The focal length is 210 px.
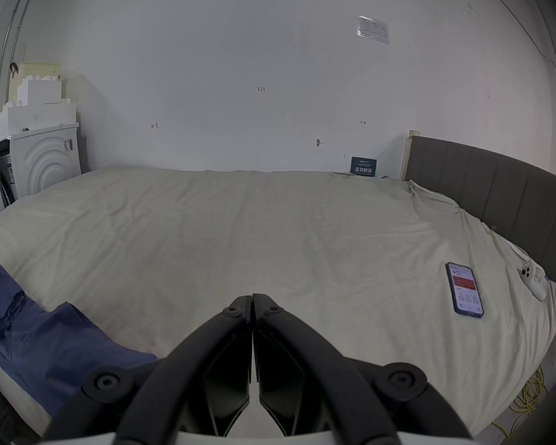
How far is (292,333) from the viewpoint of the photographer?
0.068 meters

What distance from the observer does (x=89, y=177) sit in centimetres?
75.9

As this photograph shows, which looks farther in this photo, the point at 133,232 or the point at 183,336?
the point at 133,232

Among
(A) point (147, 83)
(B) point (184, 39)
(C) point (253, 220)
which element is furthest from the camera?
(A) point (147, 83)

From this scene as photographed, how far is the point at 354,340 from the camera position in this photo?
248mm

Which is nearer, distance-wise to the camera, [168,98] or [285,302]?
[285,302]

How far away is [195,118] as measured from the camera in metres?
1.008

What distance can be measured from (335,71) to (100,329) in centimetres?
138.0

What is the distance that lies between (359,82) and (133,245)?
131.8cm

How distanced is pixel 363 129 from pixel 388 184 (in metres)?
0.385

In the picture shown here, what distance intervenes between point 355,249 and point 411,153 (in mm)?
1006

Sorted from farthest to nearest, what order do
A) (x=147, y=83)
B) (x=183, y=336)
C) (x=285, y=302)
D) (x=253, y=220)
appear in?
(x=147, y=83) > (x=253, y=220) > (x=285, y=302) > (x=183, y=336)

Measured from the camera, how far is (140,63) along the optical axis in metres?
0.807

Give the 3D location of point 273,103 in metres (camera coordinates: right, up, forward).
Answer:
(-0.015, 0.647, 1.008)

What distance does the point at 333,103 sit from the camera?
1025 mm

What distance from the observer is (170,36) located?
0.757 meters

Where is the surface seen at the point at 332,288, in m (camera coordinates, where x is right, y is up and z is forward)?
(0.093, -0.112, 0.338)

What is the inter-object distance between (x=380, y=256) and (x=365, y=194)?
1.442ft

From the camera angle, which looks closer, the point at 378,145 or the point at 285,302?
the point at 285,302

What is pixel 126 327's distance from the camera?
0.210 m

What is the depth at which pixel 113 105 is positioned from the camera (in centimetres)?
89.6

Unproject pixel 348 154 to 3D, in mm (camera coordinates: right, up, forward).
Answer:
(427, 399, 1159)

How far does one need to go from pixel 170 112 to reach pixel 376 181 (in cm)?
121.3
